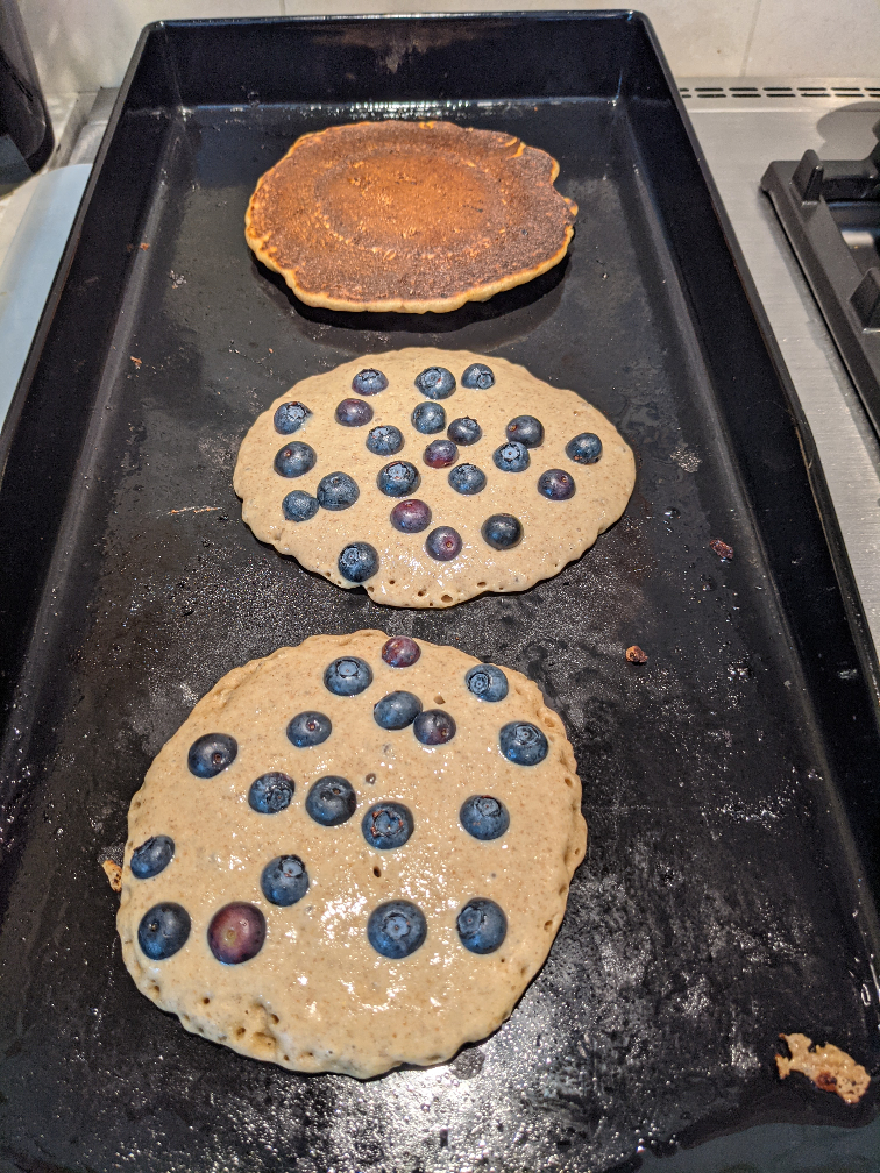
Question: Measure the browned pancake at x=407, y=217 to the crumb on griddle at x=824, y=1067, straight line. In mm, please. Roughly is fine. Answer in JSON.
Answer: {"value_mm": 363}

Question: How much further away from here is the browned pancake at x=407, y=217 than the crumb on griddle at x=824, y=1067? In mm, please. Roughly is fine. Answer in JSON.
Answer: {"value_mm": 178}

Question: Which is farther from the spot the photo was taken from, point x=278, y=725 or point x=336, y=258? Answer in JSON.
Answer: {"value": "point x=336, y=258"}

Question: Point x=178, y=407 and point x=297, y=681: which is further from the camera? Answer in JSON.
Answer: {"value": "point x=178, y=407"}

